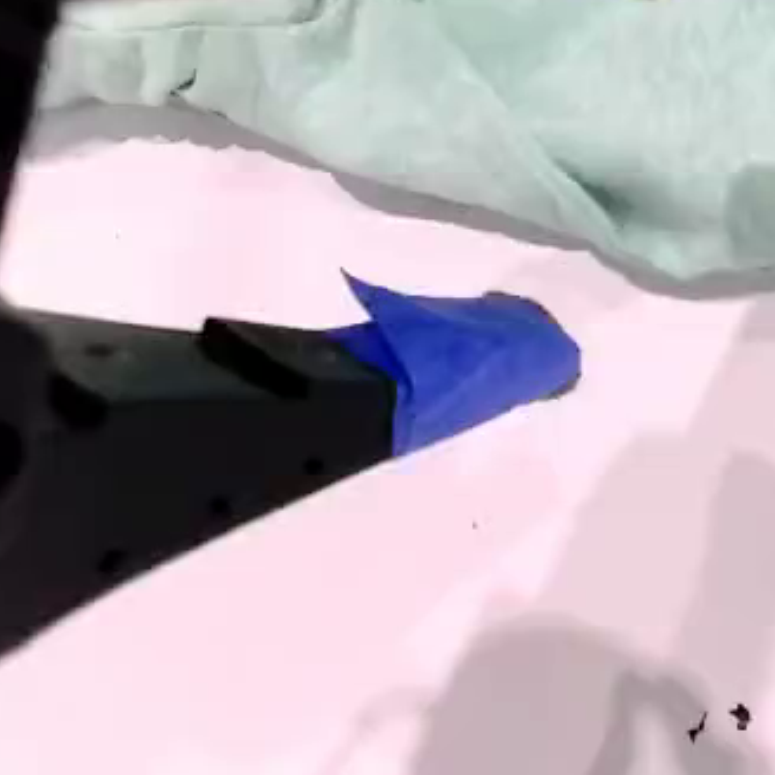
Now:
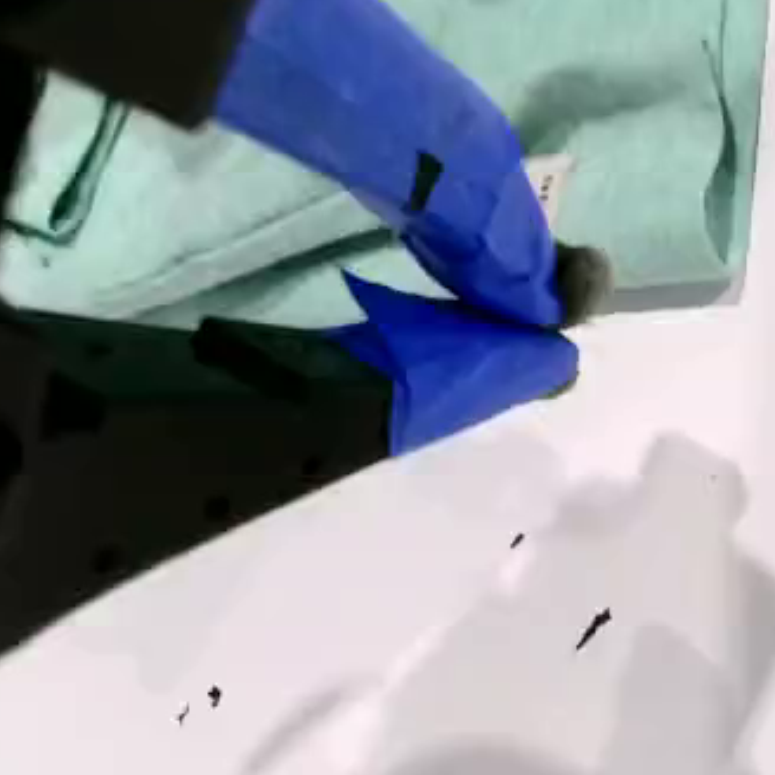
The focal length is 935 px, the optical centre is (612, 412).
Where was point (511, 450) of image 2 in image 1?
out of view
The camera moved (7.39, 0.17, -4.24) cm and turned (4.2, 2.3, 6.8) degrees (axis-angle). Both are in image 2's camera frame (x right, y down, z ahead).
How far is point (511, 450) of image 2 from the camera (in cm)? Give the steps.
Same point in image 1: out of view, so can't triangulate
Depth ≈ 14.2 cm
